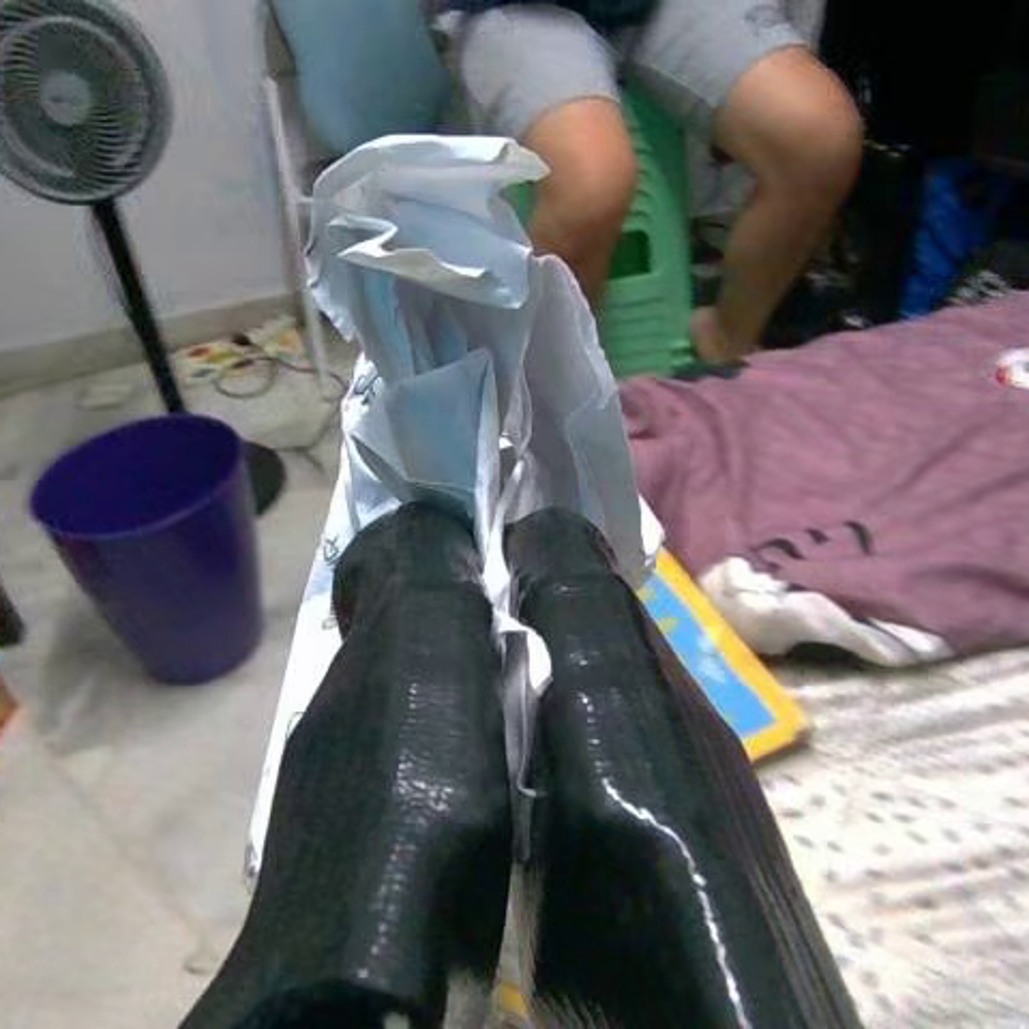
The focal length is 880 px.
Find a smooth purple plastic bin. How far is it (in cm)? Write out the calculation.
Location: (198, 612)
Opposite edges: (93, 597), (250, 493)
Size in pixels = √((250 - 93)² + (597 - 493)²) = 188 px
True size ≈ 21.8 cm
Depth = focal length · true size / size in pixels = 880 · 21.8 / 188 = 102.0 cm
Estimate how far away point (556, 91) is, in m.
1.014
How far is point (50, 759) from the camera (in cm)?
106.7
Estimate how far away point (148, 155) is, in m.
1.109
